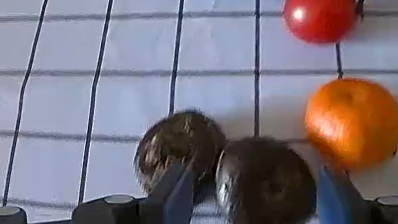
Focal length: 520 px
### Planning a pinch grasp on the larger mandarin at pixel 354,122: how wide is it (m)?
The width across the larger mandarin at pixel 354,122 works out to 0.043 meters.

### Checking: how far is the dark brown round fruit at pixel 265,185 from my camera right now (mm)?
In this image, the depth of the dark brown round fruit at pixel 265,185 is roughly 204 millimeters.

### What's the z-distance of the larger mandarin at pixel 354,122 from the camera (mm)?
The larger mandarin at pixel 354,122 appears at a camera distance of 210 millimeters.

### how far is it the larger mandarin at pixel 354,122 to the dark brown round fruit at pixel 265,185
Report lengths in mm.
The dark brown round fruit at pixel 265,185 lies at a distance from the larger mandarin at pixel 354,122 of about 44 millimeters.

